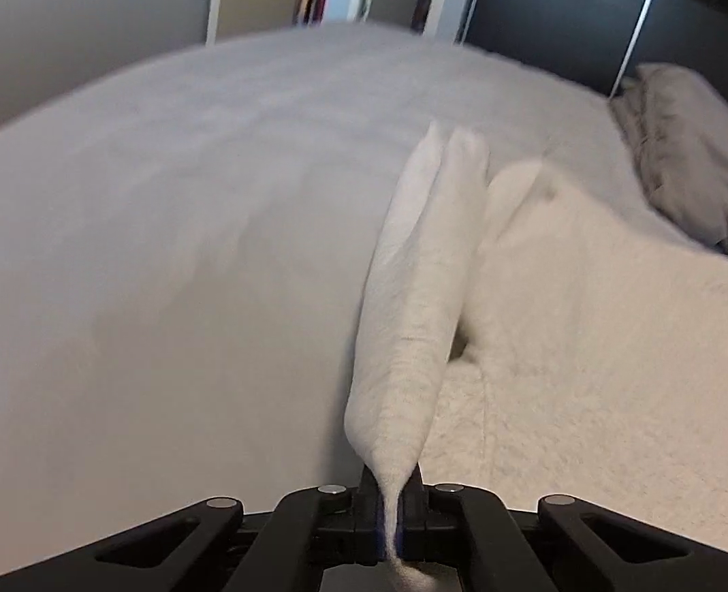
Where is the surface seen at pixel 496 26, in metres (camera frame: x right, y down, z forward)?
(0.606, -1.303, 2.134)

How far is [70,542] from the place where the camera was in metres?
0.196

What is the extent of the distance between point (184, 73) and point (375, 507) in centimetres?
81.9

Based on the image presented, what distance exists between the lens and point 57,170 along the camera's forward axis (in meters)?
0.454

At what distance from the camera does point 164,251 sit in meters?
0.379

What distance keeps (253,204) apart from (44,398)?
258 mm

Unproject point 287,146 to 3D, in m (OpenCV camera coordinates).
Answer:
(-0.088, -0.173, 0.563)

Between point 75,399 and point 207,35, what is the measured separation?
197.2 cm

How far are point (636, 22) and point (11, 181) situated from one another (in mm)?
2430

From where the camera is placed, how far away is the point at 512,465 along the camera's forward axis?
0.231 metres

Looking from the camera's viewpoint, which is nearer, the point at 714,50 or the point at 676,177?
the point at 676,177

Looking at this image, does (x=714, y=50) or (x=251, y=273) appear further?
(x=714, y=50)

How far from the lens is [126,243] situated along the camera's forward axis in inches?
14.88

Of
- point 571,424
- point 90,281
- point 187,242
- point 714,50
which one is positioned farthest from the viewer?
point 714,50

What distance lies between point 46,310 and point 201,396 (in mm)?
140

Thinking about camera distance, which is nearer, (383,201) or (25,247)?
(25,247)

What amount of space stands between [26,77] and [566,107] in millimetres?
1494

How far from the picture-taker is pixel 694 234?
0.633m

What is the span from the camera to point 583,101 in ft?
3.834

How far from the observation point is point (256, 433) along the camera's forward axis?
26.9 cm

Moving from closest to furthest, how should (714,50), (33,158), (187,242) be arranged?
(187,242) → (33,158) → (714,50)

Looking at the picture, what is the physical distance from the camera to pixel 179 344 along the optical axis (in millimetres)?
309

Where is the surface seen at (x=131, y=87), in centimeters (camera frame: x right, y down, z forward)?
(-35.2, -32.1, 66.8)
